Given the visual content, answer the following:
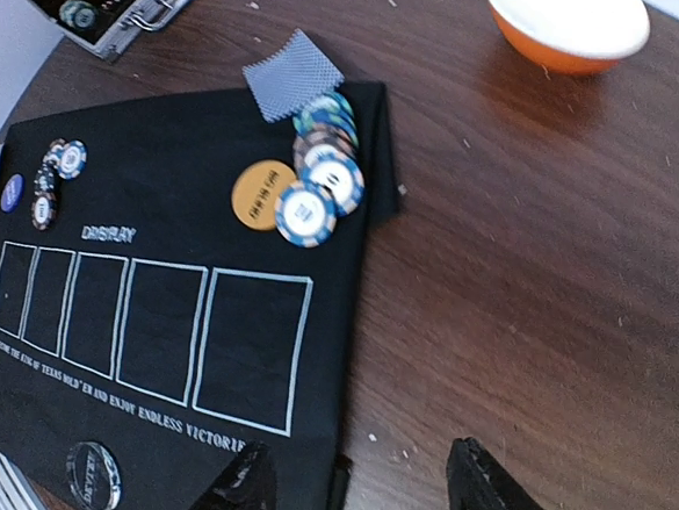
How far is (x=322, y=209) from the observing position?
24.0 centimetres

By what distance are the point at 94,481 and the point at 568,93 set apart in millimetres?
466

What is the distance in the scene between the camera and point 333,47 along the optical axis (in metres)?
0.287

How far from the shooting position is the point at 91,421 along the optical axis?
25.7 cm

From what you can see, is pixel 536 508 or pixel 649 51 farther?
pixel 649 51

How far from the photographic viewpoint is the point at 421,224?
235mm

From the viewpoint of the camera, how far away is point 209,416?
0.231 m

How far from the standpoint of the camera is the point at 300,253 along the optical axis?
245mm

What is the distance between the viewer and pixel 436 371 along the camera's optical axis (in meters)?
0.212

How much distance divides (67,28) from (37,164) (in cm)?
20.6

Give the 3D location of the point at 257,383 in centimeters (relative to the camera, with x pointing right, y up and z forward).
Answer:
(-5.1, -7.8, 22.9)

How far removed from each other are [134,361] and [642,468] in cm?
34.9

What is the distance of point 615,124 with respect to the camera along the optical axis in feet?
0.711

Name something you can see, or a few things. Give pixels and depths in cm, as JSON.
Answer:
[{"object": "chips", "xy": [320, 171], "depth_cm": 24.0}]

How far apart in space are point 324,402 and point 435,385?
6.4 centimetres

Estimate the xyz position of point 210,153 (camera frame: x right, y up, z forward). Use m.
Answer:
(-0.098, 0.076, 0.282)

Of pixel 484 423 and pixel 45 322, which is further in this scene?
pixel 45 322

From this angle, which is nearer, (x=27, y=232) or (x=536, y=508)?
(x=536, y=508)
